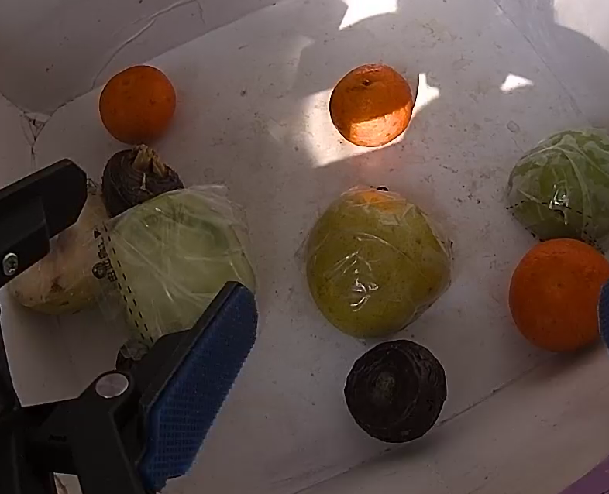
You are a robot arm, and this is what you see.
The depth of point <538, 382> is 17 cm.
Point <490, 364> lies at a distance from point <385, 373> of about 5 cm.
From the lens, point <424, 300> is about 19 cm away.
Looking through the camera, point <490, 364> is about 19 cm away.
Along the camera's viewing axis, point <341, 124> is 21 cm out.
